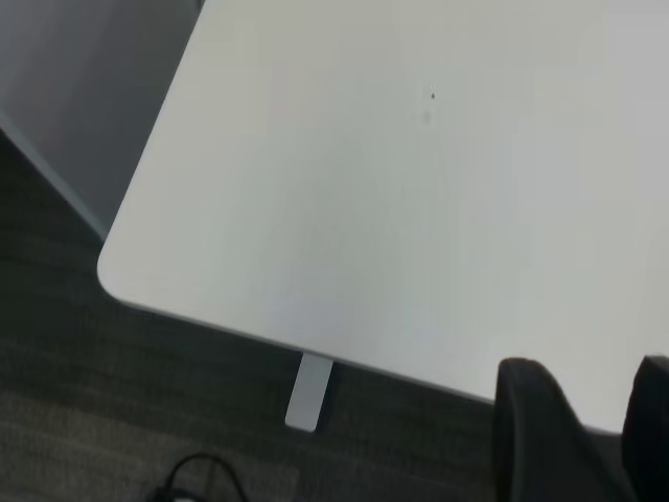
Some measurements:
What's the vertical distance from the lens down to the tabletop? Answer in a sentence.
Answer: The camera is 47.4cm above the tabletop.
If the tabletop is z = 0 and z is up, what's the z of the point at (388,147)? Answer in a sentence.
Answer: Relative to the tabletop, the height of the point at (388,147) is 0.0cm.
